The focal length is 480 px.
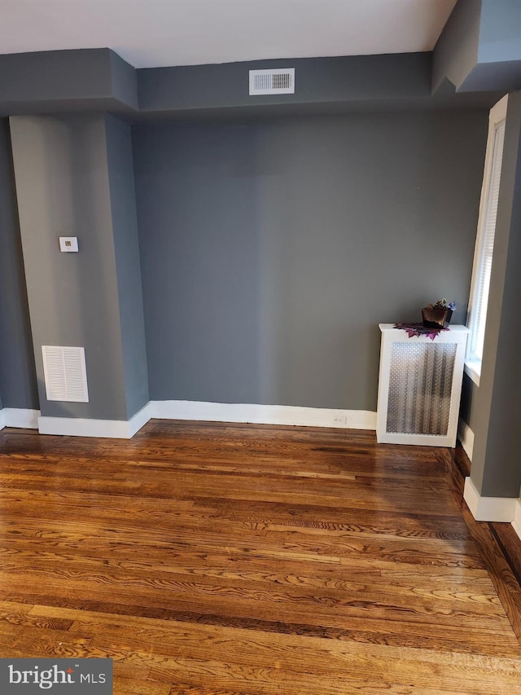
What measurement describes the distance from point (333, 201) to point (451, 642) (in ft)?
9.10

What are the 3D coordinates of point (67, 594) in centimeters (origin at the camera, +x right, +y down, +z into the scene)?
(-85, 109, 212)

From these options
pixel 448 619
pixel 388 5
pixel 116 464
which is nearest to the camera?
pixel 448 619

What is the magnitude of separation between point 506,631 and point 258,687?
1011 mm

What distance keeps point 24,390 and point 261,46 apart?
3.06m

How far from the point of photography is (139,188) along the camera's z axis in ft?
12.2

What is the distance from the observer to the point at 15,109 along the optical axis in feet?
10.3

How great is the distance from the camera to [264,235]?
3650 millimetres

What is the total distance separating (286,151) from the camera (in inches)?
138

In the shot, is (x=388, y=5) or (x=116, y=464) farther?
(x=116, y=464)

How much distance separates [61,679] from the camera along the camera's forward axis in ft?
5.60

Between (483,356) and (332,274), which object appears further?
(332,274)

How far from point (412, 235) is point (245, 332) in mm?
1446

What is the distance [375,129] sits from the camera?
3377 mm

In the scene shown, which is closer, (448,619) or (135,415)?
(448,619)

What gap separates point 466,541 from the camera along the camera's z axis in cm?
245

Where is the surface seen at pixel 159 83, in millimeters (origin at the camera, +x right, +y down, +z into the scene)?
(-655, -1718, 3135)

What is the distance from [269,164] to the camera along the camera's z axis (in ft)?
11.6

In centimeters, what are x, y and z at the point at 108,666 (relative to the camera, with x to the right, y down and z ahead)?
(-56, 117, 177)

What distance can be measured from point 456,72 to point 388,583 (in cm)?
243

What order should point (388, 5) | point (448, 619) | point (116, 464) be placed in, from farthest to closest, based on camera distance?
point (116, 464) → point (388, 5) → point (448, 619)

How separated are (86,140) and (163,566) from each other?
2.72 meters

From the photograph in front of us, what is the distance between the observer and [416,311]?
142 inches
